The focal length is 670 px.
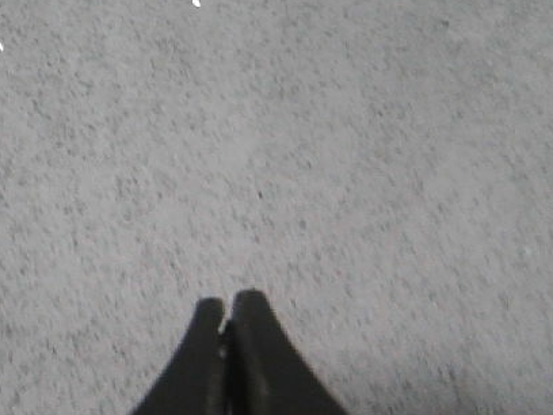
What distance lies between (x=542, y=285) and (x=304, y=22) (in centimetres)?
20.1

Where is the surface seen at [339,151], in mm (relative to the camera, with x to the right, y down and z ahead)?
(34, -31, 367)

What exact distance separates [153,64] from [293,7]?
0.326 feet

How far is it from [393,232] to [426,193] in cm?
3.1

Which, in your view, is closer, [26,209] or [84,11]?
[26,209]

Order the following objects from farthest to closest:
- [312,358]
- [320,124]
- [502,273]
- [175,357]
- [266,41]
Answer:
[266,41] > [320,124] > [502,273] > [312,358] > [175,357]

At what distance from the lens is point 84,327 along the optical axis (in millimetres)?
304

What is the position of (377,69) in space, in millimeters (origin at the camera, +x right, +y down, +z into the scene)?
(60, -82, 399)

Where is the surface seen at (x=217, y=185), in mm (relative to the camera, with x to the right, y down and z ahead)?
(-31, -12, 348)

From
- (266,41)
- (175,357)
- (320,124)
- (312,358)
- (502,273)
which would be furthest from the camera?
(266,41)

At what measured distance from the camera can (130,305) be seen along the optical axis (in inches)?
12.28

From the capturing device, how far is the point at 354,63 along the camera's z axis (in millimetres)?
400

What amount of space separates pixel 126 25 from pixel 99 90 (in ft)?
0.172

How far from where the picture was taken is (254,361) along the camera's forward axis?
0.298ft

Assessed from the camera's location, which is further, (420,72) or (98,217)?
(420,72)

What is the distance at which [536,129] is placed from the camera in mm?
390

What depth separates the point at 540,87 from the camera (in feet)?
1.333

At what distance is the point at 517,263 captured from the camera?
34.7 centimetres

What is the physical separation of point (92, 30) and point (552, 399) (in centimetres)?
31.0

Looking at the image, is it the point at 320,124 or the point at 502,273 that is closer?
the point at 502,273

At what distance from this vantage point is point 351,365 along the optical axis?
0.312 meters

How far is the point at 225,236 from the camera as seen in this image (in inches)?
13.16

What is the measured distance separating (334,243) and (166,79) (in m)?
0.136
